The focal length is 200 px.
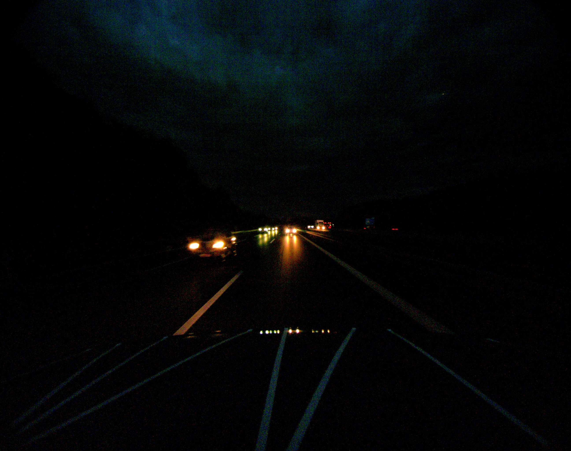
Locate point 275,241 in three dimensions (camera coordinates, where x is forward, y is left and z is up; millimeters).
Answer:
(21228, 1229, -1439)

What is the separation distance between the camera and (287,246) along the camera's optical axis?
15900 mm

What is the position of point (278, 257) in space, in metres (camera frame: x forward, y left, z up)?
(10.42, 0.42, -1.56)

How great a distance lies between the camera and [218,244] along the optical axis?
8807mm

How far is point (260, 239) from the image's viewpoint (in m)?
25.2

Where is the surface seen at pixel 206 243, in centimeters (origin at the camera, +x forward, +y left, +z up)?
(888, 353, -71)

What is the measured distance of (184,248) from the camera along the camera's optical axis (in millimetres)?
17068

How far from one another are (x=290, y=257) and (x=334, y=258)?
224 centimetres

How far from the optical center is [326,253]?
11.4 meters

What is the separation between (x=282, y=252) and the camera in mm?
12641

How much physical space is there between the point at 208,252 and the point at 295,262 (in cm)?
380

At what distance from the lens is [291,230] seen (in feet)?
130

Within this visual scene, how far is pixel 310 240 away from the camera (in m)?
21.6

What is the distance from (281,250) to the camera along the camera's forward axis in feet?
44.9
